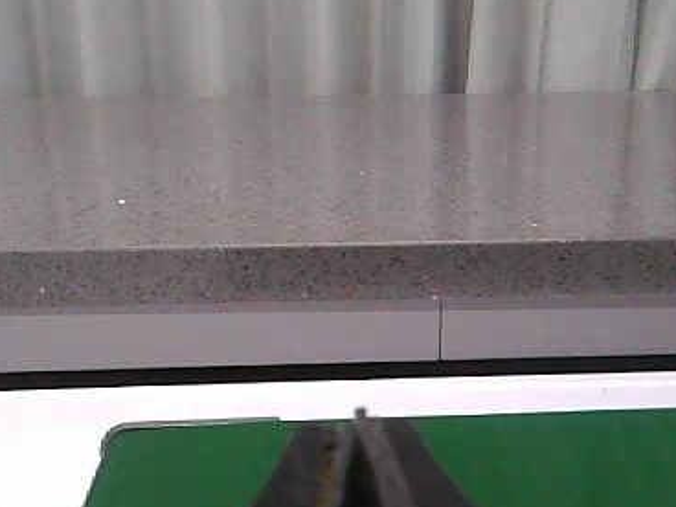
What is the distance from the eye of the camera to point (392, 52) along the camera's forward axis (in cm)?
114.3

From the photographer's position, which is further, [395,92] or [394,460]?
[395,92]

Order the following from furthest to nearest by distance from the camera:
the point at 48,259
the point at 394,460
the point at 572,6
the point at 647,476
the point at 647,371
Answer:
the point at 572,6, the point at 647,371, the point at 48,259, the point at 647,476, the point at 394,460

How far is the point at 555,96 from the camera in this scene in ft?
3.73

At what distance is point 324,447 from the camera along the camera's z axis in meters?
0.11

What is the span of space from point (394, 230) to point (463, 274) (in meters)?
0.06

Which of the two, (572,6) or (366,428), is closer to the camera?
(366,428)

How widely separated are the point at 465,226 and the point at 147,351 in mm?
228

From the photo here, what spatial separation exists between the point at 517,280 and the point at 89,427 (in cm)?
28.4

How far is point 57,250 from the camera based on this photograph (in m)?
0.57

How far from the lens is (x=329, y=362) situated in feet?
1.99

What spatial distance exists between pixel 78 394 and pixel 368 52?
0.68m

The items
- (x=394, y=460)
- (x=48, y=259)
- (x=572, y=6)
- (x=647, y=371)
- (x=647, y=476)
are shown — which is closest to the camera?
(x=394, y=460)

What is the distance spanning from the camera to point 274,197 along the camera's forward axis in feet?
2.23

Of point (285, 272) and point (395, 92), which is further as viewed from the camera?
point (395, 92)

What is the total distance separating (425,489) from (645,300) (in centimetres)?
53.2

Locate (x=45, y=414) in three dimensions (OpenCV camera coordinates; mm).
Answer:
(-184, 101, 566)

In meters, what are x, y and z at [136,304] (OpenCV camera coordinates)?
(-0.130, 0.033, 0.584)

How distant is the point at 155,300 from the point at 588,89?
2.530 ft

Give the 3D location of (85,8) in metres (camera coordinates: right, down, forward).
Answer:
(-0.306, -0.297, 1.109)

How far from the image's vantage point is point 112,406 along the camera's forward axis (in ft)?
1.89

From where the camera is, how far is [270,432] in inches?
15.79

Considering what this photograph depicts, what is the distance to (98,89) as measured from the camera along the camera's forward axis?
1143mm
